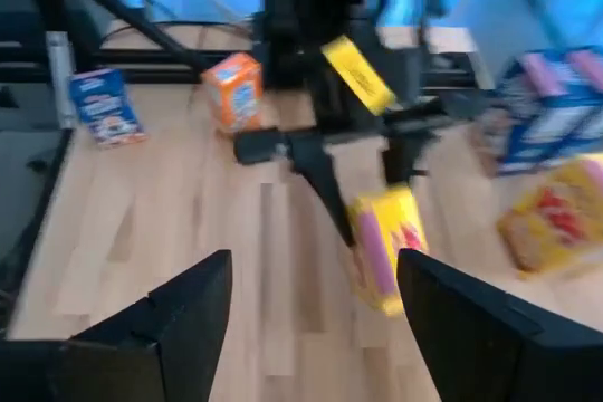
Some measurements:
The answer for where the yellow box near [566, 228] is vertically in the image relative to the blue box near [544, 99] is down.
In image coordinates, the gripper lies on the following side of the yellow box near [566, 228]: left.
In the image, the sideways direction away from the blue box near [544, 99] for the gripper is left.
